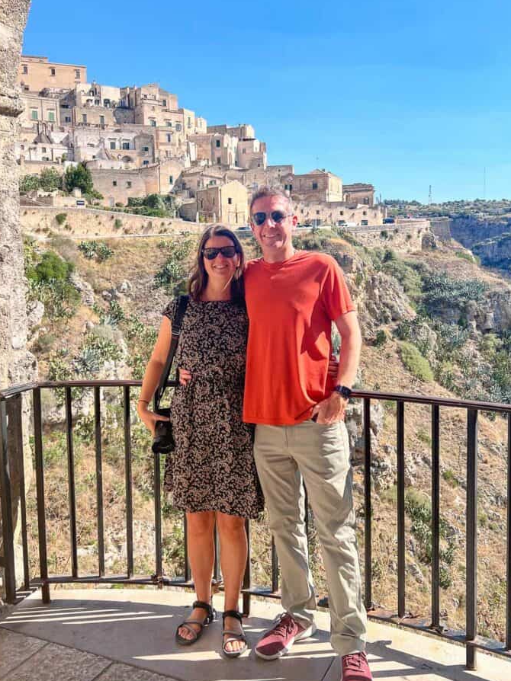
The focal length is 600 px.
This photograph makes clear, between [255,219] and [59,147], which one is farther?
[59,147]

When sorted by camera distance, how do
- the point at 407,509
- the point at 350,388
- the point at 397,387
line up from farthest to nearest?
the point at 397,387 > the point at 407,509 > the point at 350,388

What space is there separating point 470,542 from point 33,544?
6387 millimetres

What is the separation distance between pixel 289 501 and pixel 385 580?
440 inches

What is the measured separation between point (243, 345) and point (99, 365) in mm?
16226

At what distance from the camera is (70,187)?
1697 inches

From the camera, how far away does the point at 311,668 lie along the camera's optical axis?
90.7 inches

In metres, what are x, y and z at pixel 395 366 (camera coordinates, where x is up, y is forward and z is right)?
(-1.26, 29.38, 6.88)

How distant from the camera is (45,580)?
9.29ft

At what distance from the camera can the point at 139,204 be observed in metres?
46.1

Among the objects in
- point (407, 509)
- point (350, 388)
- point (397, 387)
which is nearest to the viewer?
point (350, 388)

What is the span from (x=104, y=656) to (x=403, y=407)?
1.57 metres

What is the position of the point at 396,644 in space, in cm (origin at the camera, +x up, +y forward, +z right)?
(-126, 248, 59)

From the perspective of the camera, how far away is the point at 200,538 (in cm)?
247

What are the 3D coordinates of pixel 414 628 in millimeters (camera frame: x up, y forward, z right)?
(-1195, 2472, 658)

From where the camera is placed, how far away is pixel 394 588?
1193 centimetres

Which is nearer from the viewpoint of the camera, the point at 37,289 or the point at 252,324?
the point at 252,324

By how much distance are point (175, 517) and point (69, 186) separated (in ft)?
118

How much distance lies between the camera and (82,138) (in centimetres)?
5160

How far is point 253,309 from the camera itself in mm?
2199

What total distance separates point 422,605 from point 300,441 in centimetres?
1180

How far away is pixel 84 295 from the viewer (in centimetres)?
2502

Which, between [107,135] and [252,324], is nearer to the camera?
[252,324]
